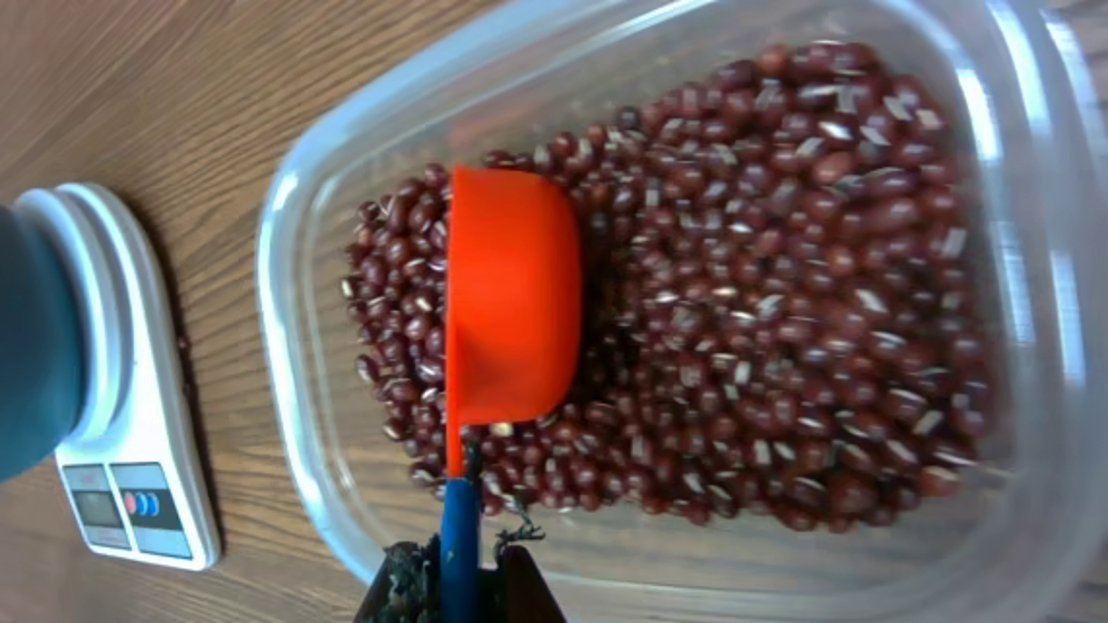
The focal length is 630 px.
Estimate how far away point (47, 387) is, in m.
0.300
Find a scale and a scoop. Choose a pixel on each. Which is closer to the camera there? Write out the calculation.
Scale: at (127, 455), depth: about 34.6 cm
Scoop: at (515, 253), depth: about 12.8 cm
Compare the depths: 12.8 < 34.6
Closer to the camera: scoop
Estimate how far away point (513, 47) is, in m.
0.114
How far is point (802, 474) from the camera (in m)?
0.123
